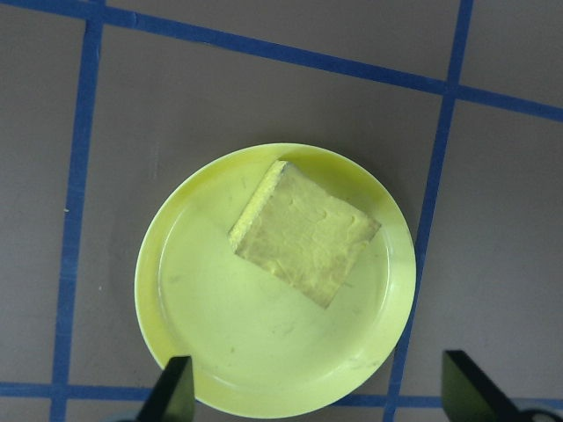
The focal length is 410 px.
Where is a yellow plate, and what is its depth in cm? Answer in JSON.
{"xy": [274, 355], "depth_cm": 28.6}
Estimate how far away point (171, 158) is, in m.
0.256
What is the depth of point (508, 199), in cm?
30.9
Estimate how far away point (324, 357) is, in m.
0.294
